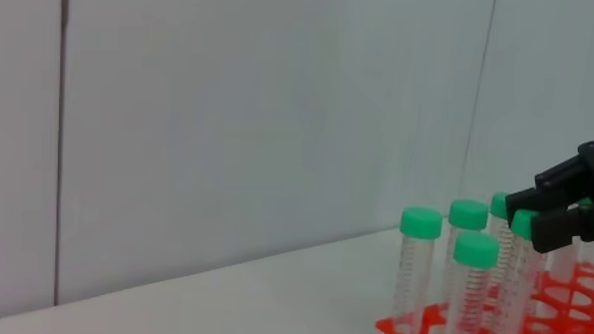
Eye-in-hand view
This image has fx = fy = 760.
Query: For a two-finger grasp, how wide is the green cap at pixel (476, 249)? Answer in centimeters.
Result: 1.9
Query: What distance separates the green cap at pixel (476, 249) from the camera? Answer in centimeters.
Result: 34.6
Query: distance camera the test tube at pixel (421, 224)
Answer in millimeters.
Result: 365
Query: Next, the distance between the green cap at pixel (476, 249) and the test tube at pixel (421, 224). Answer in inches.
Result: 1.3
